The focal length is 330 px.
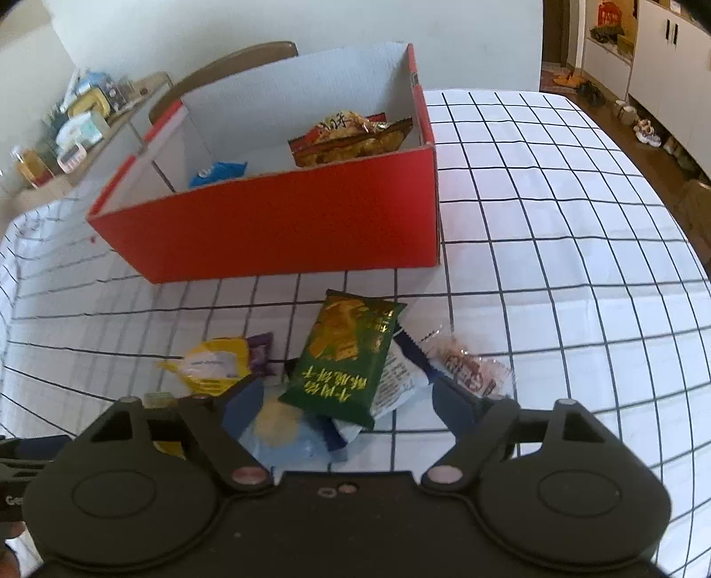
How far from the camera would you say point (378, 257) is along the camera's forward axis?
23.5 cm

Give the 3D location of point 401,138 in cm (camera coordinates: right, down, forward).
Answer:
(4.6, -14.2, 25.9)

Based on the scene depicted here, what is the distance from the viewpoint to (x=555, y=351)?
0.189 metres

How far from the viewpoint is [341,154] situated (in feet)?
0.850

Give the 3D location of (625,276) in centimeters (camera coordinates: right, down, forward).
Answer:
(22.5, -2.1, 19.9)

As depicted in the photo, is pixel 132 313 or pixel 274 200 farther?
pixel 132 313

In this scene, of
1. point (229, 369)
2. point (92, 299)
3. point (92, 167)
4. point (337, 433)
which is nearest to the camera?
point (337, 433)

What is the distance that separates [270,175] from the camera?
16.5 cm

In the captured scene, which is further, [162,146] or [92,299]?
[92,299]

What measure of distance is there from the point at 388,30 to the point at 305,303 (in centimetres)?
100.0

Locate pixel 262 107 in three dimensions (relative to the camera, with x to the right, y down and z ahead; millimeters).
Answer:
(-99, -226, 327)

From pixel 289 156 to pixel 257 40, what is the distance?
821 mm

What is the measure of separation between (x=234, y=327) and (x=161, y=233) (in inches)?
3.73

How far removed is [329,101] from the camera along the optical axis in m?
0.319

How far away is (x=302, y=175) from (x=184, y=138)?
0.272 m

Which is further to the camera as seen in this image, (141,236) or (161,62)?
(161,62)

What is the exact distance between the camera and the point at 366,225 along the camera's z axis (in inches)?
7.99

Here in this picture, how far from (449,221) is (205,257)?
20.4cm

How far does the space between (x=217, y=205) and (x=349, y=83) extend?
0.726 feet

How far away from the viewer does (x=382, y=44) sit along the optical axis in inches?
10.08

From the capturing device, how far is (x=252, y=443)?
191mm

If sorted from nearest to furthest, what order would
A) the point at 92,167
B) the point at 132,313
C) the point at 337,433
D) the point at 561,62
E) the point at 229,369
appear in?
the point at 337,433 < the point at 229,369 < the point at 132,313 < the point at 92,167 < the point at 561,62

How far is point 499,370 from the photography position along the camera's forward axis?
0.603 feet
